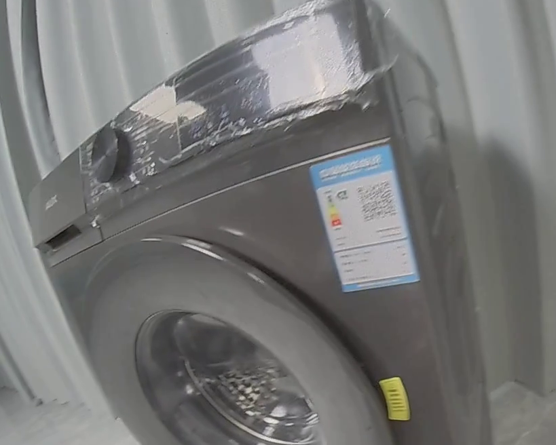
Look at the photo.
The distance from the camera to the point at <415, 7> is 69 centimetres.
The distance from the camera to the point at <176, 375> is 55 centimetres.
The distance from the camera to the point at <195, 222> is 37 centimetres.
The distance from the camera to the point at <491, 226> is 73 centimetres.
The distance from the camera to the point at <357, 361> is 31 centimetres.
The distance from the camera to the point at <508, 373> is 77 centimetres.
